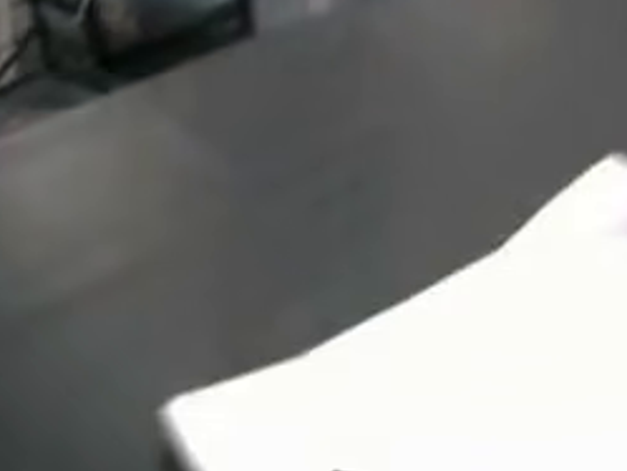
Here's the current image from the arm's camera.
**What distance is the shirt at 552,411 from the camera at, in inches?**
12.4 in

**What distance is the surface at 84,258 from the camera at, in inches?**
17.1 in

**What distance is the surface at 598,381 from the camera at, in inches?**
12.8 in

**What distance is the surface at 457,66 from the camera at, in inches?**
22.4 in

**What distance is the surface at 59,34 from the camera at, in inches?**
92.5 in

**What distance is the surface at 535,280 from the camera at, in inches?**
14.8 in

